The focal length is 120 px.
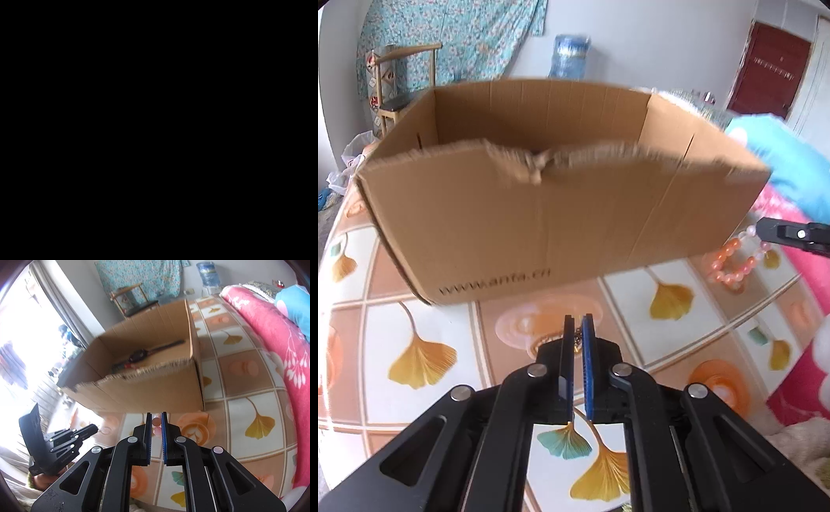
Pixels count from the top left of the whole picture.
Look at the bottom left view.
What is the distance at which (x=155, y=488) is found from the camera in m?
0.142

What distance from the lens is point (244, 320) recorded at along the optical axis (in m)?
0.255

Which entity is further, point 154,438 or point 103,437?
point 103,437

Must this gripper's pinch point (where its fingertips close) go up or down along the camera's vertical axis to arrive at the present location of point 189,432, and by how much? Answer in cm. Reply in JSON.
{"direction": "down", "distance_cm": 3.6}

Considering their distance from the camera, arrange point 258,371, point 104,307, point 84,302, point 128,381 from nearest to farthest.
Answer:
point 128,381 < point 258,371 < point 84,302 < point 104,307

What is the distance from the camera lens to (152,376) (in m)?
0.120

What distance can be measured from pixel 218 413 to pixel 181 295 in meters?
1.830

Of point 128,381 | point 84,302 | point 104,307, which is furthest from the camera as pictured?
point 104,307

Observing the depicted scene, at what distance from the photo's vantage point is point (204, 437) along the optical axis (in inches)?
6.50

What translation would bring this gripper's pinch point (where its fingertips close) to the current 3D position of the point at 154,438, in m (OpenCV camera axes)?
(-0.008, 0.054, 0.069)

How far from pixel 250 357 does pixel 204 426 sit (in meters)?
0.174

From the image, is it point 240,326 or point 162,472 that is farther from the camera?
point 240,326

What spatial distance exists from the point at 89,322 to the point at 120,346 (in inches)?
57.55

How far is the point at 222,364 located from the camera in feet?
0.731

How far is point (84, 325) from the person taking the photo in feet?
4.336

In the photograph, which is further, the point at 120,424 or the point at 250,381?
the point at 120,424

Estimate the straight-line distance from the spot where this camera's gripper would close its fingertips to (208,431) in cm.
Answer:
9.3

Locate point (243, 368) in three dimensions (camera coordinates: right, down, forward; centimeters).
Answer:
(16.7, -3.6, 19.0)

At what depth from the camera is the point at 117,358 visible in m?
0.402

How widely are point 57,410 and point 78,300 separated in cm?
190.9

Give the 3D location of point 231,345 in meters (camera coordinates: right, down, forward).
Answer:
(0.171, -0.099, 0.233)

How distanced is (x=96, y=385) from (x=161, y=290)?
182.6cm

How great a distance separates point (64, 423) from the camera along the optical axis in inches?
51.16

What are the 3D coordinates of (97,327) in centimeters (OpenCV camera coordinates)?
(-84.0, -82.8, 135.8)

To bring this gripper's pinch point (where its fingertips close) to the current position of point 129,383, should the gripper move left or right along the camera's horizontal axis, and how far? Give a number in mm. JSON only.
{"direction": "left", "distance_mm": 35}

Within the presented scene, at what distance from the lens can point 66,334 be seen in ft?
4.455

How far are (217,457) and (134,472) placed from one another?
0.573 feet
